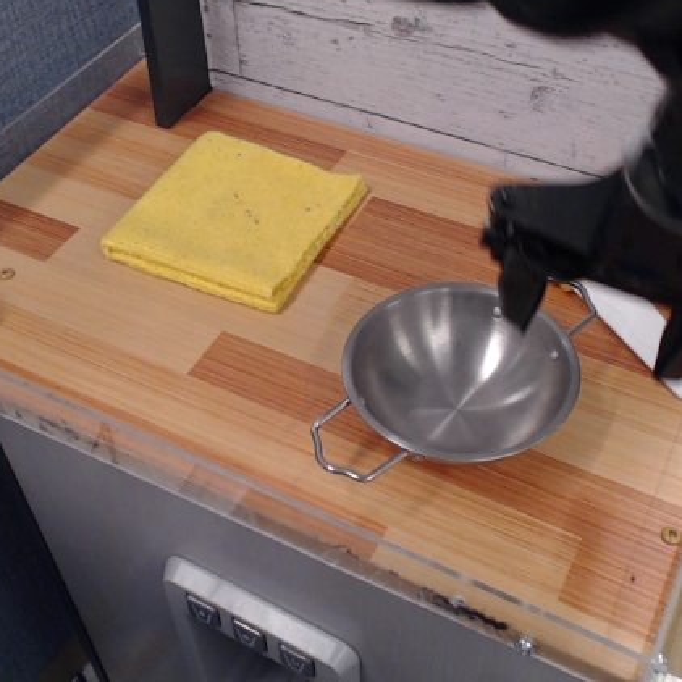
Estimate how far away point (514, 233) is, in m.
0.334
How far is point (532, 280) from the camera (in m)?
0.331
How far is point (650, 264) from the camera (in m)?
0.303
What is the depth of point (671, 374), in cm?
35.6
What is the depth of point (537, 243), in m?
0.327
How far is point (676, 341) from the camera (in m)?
0.352
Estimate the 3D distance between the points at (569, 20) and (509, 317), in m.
0.215
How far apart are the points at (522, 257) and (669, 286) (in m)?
0.048
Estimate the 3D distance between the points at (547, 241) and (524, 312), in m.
0.039
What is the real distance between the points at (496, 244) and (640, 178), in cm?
7.6
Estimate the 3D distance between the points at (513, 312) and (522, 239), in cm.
4.0
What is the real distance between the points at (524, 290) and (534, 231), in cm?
2.3
